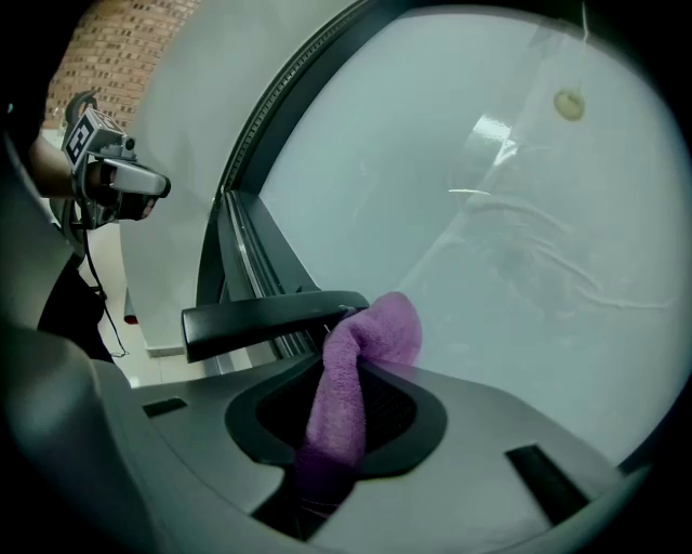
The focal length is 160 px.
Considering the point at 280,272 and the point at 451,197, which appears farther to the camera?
the point at 280,272

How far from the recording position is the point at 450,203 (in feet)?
0.407

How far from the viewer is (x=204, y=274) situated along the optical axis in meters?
0.469

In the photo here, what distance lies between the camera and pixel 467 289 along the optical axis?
0.116 m

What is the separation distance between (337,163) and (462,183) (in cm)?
16.7

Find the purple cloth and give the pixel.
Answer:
(361, 352)

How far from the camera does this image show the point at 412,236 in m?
0.146

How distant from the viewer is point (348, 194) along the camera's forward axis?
0.195 m

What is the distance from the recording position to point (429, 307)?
5.31 inches

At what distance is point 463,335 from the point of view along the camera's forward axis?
0.115 metres

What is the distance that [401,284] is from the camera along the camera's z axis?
152 mm

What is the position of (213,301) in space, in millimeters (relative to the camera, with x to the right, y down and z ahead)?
(-535, 105, 548)

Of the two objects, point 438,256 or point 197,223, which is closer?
point 438,256

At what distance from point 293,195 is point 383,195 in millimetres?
181

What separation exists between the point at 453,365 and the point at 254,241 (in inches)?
11.16

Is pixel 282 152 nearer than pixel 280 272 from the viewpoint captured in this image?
No

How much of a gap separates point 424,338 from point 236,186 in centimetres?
45.8

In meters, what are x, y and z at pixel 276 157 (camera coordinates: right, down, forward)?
(-0.165, -0.278, 0.318)

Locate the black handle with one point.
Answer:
(260,315)
